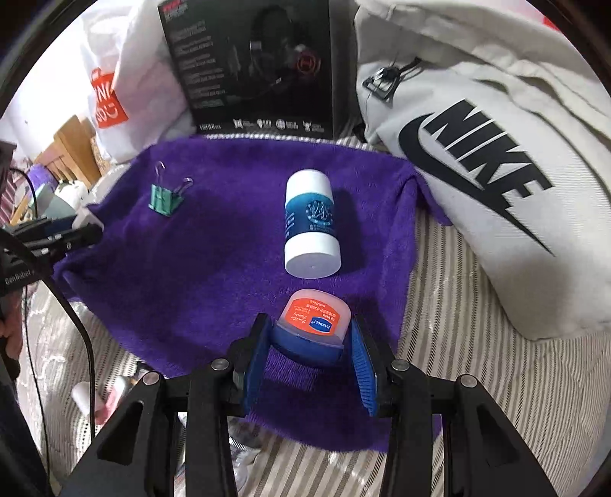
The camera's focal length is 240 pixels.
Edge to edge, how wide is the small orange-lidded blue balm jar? 0.032 m
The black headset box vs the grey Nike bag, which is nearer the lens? the grey Nike bag
